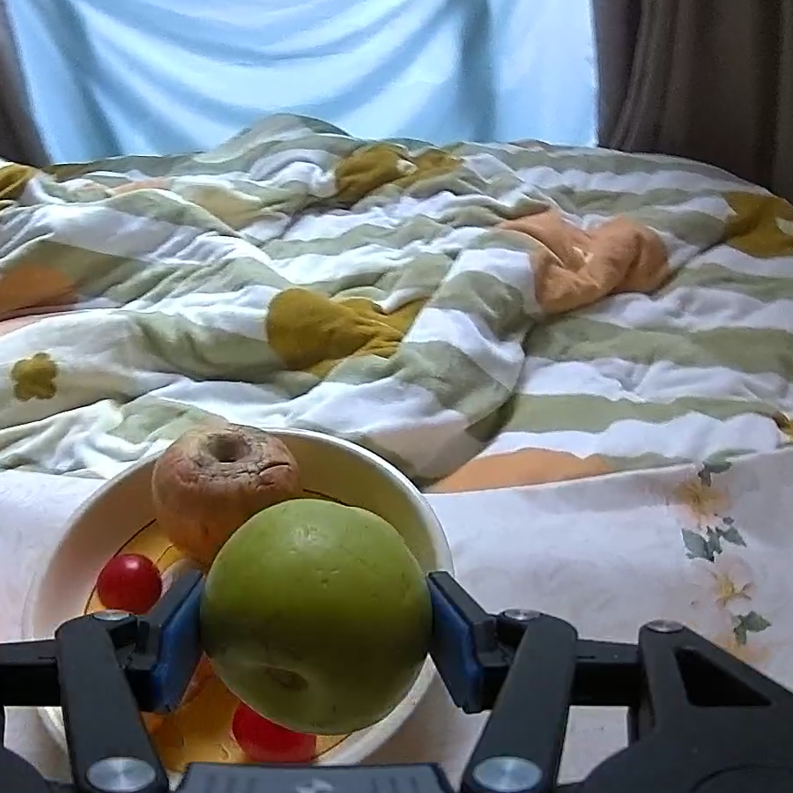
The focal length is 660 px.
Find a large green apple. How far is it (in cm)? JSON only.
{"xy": [314, 617], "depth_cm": 11.0}
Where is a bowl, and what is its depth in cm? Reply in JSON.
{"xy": [114, 521], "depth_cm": 33.7}
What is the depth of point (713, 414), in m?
0.542
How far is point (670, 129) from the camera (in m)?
1.054
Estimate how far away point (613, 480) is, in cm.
33.7
